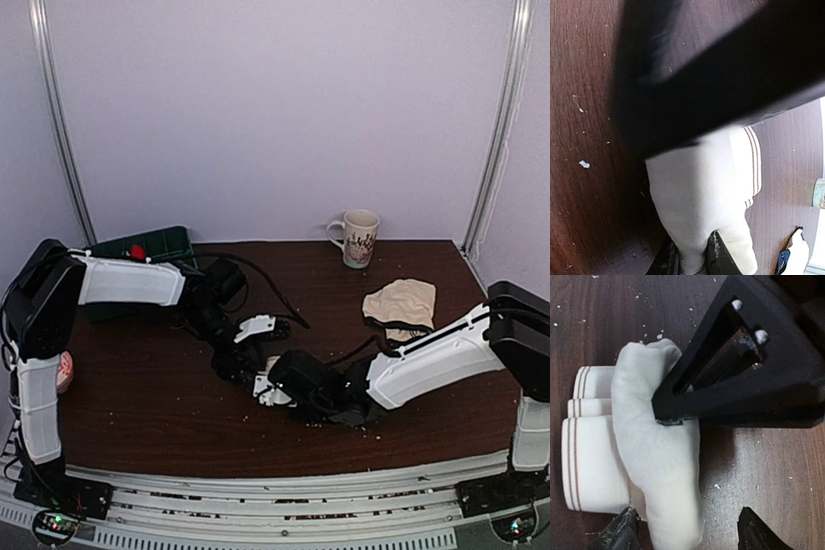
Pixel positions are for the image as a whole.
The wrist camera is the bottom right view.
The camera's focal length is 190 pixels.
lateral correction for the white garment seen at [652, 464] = Left by 1.6 centimetres
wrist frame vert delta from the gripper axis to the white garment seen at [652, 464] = Up by 3.3 centimetres
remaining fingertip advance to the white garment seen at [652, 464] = 0.5 centimetres
